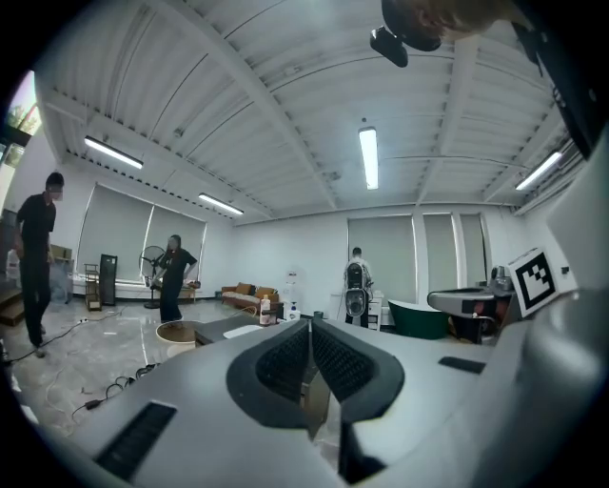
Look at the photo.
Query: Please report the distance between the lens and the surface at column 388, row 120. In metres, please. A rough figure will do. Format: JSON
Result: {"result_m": 1.22}
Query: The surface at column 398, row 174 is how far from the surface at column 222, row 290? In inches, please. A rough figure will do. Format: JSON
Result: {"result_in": 204}
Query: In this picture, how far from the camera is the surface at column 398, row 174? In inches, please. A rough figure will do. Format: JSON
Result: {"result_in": 85}
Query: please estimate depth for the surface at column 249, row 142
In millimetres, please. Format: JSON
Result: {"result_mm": 1719}
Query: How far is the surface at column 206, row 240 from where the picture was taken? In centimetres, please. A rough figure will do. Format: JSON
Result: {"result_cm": 411}
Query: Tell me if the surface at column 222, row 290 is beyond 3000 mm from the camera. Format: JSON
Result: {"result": true}
